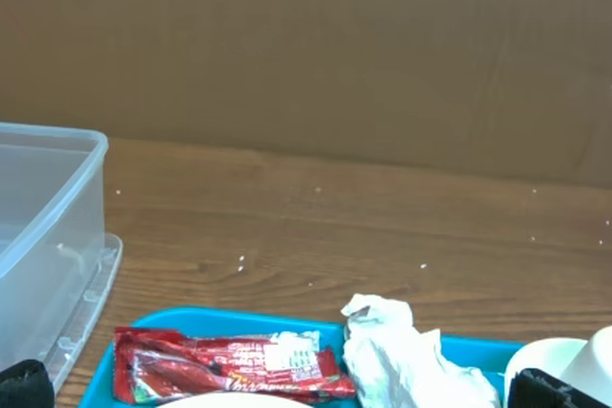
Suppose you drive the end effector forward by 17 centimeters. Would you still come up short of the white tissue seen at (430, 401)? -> no
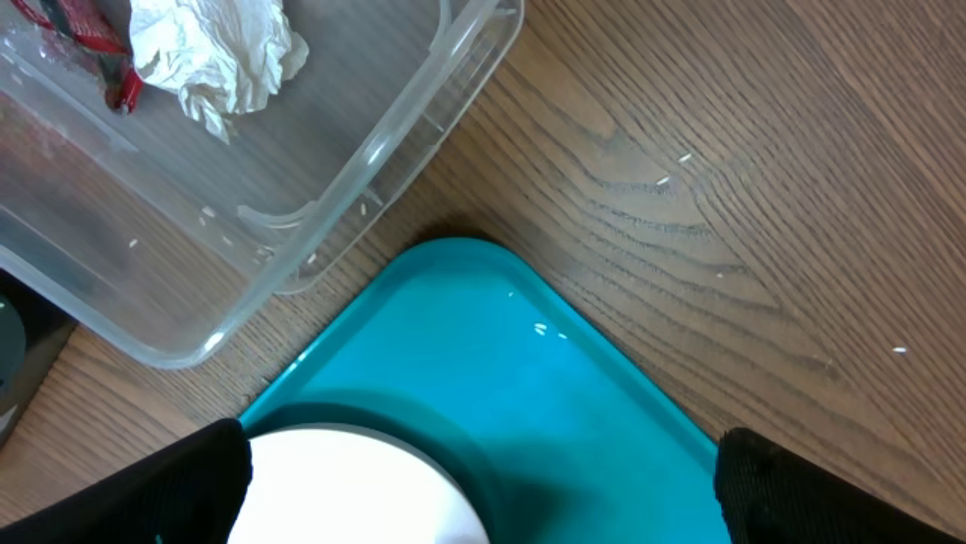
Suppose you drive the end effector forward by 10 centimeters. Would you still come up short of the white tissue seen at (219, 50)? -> yes
